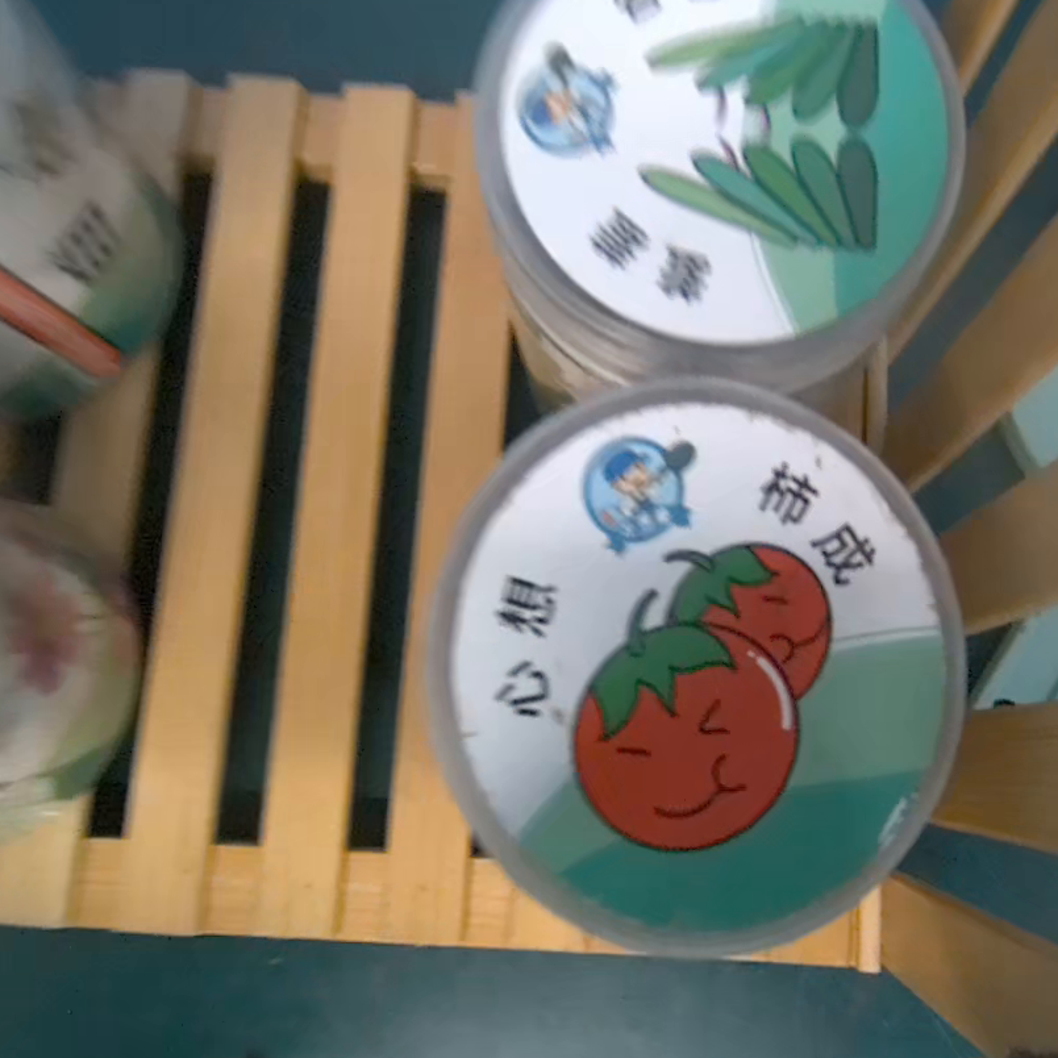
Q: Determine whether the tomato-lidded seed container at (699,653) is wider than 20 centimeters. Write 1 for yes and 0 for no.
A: 0
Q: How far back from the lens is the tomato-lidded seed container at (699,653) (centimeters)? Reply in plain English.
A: The z-distance from the camera to the tomato-lidded seed container at (699,653) is 13.7 centimeters.
